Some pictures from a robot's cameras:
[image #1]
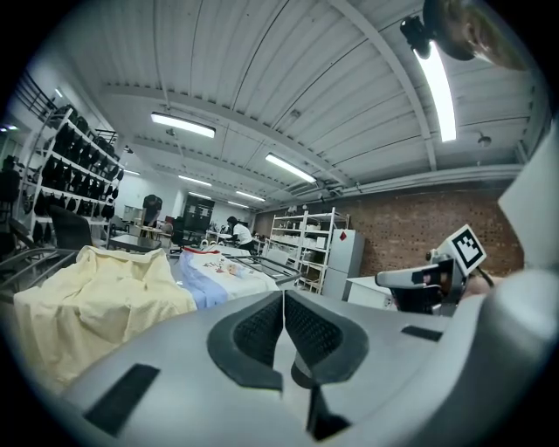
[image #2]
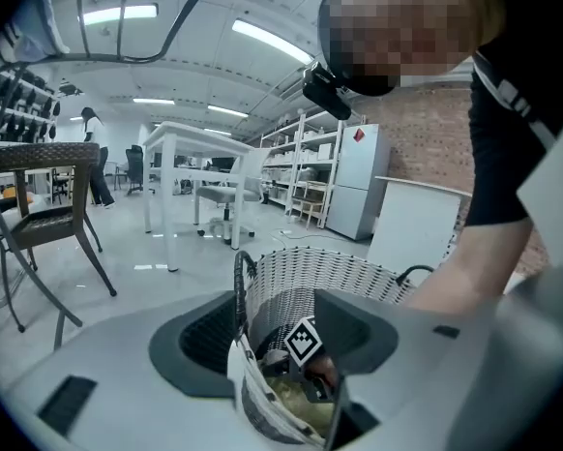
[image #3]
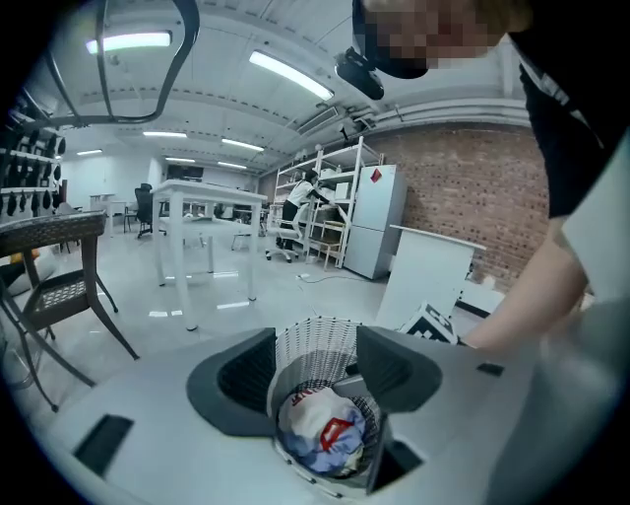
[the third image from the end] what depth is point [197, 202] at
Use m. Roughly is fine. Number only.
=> 4.7
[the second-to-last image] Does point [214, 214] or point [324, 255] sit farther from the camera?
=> point [214, 214]
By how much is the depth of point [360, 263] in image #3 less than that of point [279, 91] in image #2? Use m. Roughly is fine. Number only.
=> 0.8
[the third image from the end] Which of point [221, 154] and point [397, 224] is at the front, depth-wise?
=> point [397, 224]
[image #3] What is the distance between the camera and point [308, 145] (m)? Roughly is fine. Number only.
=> 3.8
